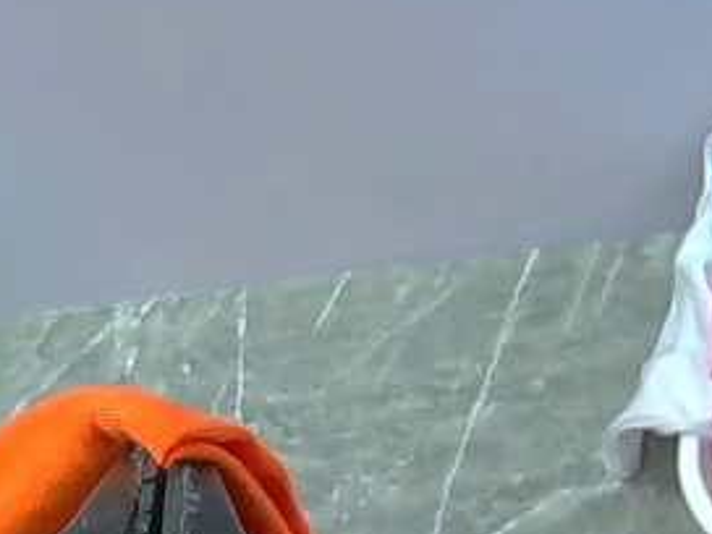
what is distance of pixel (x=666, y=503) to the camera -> 64 cm.
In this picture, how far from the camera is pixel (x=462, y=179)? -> 78 cm.
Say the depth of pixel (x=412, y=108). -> 75 cm.
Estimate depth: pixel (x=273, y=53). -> 72 cm.
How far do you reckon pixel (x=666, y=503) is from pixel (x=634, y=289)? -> 18 cm.
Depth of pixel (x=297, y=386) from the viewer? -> 78 cm.
